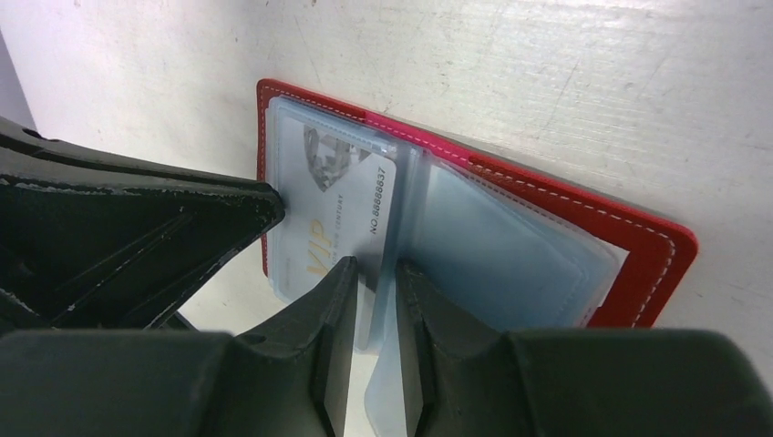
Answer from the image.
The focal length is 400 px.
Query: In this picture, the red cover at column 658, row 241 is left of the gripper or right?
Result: right
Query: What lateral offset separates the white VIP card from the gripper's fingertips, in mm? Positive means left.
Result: 16
